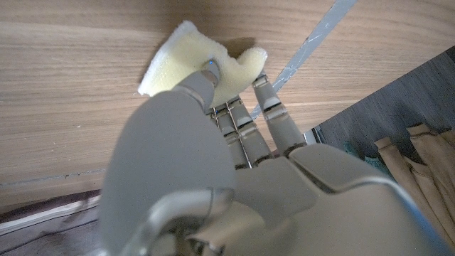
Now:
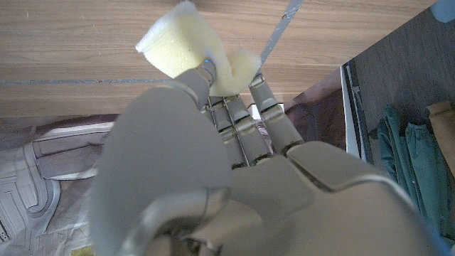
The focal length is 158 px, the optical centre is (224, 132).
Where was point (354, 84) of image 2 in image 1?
hidden
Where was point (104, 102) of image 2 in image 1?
[70, 187]
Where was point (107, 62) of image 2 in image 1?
[77, 163]
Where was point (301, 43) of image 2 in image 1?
[264, 131]
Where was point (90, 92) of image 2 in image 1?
[53, 183]
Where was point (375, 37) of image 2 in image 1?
[320, 121]
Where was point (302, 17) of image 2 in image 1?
[261, 120]
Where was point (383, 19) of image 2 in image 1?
[323, 114]
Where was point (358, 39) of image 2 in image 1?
[308, 123]
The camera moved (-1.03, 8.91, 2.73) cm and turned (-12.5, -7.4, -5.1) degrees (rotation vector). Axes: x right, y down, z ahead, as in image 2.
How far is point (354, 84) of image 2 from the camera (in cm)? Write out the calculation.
Match in image 1: hidden, so can't triangulate
Depth: about 160.4 cm
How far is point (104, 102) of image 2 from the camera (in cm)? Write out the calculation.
Match in image 1: (70, 187)
Lens distortion: small, but non-square pixels can throw off triangulation
Depth: about 50.5 cm
